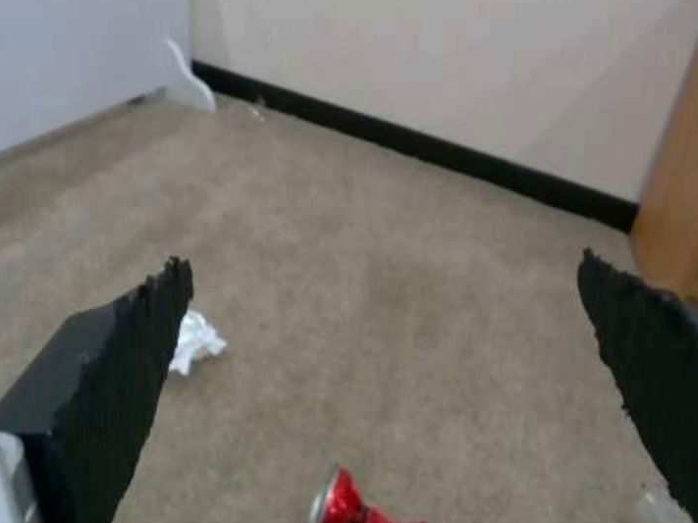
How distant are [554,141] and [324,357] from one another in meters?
0.73

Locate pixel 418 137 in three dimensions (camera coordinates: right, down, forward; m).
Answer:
(0.169, -0.224, 1.164)

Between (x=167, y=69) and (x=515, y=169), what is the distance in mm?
869

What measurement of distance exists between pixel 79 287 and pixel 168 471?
0.29 meters

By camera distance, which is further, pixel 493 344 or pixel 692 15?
pixel 692 15

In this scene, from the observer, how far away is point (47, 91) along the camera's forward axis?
89.9 centimetres

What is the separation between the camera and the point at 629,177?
3.418ft

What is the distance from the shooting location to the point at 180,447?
491mm

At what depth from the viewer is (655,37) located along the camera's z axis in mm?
937

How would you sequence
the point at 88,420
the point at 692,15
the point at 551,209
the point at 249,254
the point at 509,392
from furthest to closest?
the point at 551,209 → the point at 692,15 → the point at 249,254 → the point at 509,392 → the point at 88,420

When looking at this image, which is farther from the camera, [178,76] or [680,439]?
[178,76]

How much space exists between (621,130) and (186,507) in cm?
100.4

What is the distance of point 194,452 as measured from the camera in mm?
488

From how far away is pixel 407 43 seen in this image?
3.620 ft

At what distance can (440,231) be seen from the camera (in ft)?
3.04

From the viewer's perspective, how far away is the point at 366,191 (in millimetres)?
1006

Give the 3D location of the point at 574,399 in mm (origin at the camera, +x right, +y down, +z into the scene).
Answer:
(305, 140, 640)

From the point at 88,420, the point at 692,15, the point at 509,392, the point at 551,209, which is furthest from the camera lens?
the point at 551,209

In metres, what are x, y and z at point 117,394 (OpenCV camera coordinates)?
(-0.042, 0.018, 0.086)

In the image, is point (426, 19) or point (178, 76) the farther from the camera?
point (178, 76)

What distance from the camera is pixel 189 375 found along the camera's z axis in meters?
0.56

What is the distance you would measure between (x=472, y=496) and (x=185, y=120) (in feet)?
3.03

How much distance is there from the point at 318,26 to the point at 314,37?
0.02 metres
